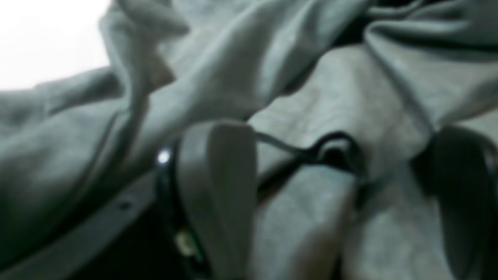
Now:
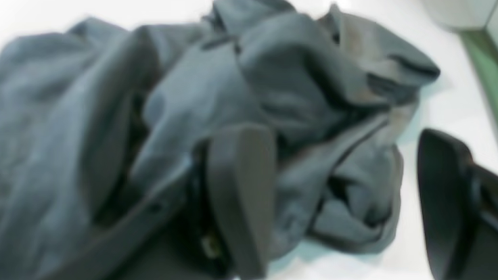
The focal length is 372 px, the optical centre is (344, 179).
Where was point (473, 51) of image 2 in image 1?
out of view
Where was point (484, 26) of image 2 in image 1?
out of view
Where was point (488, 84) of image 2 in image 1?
out of view
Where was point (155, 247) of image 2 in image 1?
on the gripper
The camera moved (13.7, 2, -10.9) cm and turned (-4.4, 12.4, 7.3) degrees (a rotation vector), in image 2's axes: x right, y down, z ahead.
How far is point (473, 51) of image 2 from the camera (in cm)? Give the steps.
Match in image 1: out of view, so can't triangulate
Depth ≈ 42.1 cm
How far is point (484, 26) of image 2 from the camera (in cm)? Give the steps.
Match in image 1: out of view, so can't triangulate
Depth ≈ 44.5 cm
